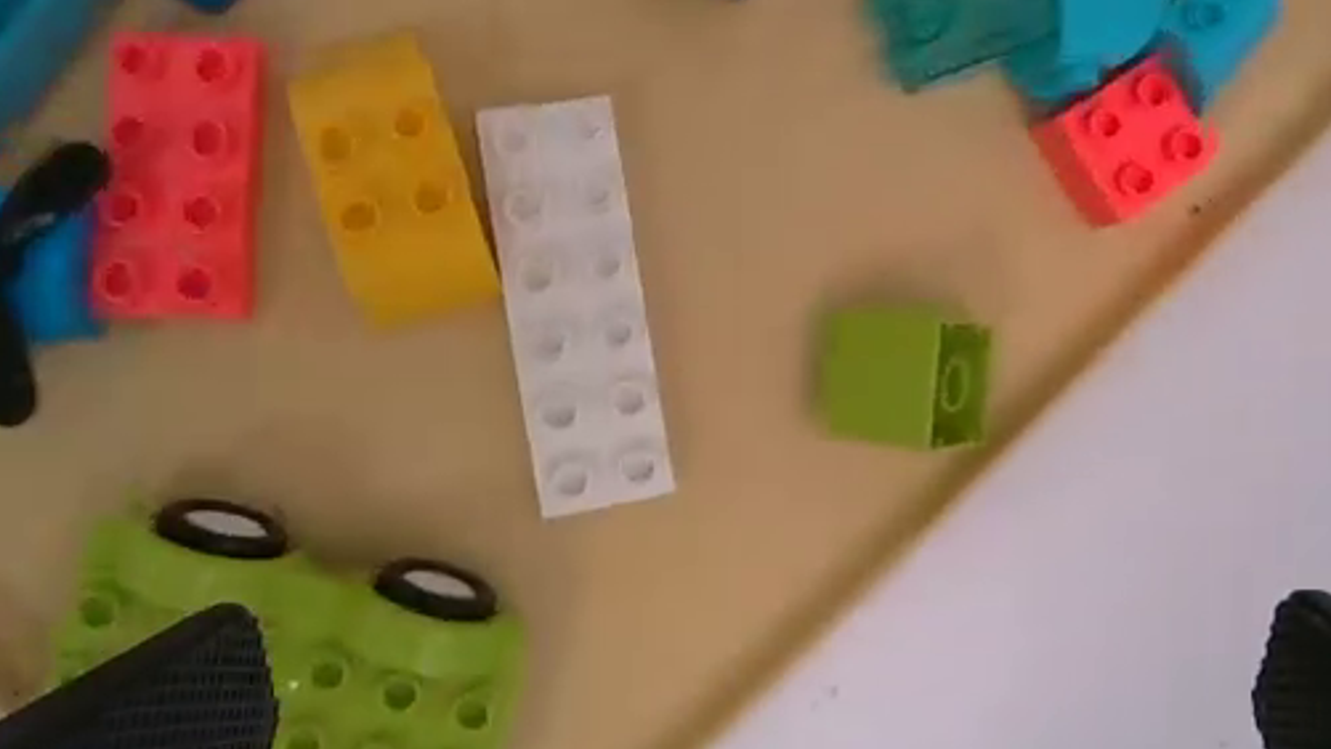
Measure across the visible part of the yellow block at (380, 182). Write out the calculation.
Actual span ≈ 3.3 cm
Edges: (320, 201), (460, 157)
Span in the image = sqrt((460 - 320)^2 + (201 - 157)^2) = 147 px
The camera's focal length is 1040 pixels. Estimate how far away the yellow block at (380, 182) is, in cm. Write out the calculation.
Distance from the camera = focal length * actual span / span in the image = 1040 * 3.3 / 147 = 23.3 cm
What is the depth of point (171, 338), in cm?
25.0
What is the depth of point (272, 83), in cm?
25.6
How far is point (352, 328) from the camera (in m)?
0.26
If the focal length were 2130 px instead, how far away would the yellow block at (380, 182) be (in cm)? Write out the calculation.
Distance from the camera = focal length * actual span / span in the image = 2130 * 3.3 / 147 = 47.8 cm
